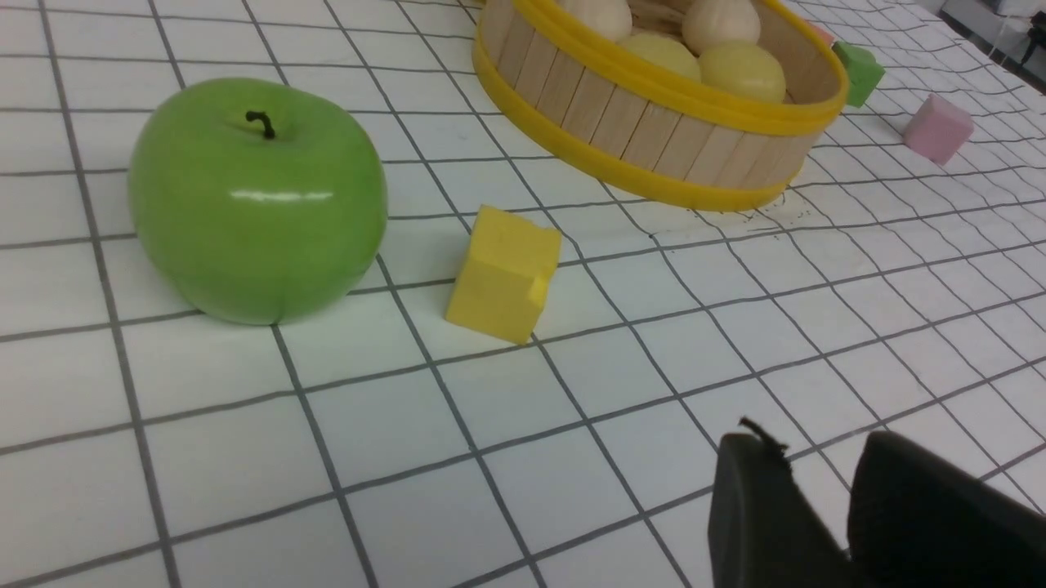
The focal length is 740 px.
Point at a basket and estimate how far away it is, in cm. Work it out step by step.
Pixel: (691, 145)
Edge pixels: (497, 105), (842, 105)
Span in pixels = 842 − 497 = 345 px
Physical span ≈ 18.8 cm
Distance from the camera = focal length × physical span / span in pixels = 740 × 18.8 / 345 = 40.3 cm
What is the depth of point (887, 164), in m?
0.53
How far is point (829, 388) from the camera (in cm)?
33.1
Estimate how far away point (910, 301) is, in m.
0.41
